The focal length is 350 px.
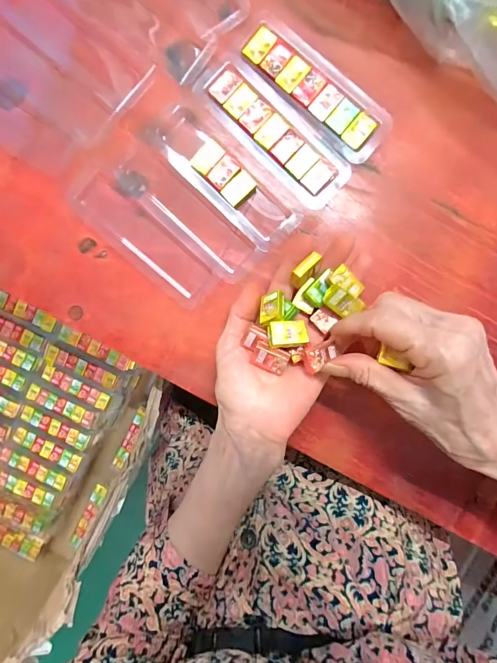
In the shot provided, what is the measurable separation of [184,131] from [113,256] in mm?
116

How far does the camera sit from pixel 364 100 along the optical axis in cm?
27.6

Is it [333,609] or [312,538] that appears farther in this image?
[312,538]

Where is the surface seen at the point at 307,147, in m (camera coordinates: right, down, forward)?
(0.047, -0.146, 0.280)

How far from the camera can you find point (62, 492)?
1.959ft

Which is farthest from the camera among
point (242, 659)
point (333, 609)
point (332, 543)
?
point (332, 543)

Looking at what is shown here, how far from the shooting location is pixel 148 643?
261mm

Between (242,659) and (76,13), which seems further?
(76,13)

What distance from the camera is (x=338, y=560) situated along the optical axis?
0.294 metres

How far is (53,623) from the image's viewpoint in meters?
0.375

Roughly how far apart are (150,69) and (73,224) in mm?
140

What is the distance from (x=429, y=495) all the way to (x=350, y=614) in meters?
0.112

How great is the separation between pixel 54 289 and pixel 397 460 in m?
0.321

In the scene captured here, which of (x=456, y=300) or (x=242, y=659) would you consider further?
(x=456, y=300)

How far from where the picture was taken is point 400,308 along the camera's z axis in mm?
208

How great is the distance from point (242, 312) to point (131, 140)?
6.73 inches

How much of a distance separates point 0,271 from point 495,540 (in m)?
0.477

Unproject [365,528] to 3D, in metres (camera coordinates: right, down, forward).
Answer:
(0.103, 0.174, 0.311)

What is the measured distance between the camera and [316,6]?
0.292 meters

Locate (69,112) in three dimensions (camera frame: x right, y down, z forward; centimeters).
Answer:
(-14.7, -18.0, 29.0)

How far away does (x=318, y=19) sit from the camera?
0.293m

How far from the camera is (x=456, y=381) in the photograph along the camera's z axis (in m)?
0.183

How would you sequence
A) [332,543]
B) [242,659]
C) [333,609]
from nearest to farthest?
1. [242,659]
2. [333,609]
3. [332,543]
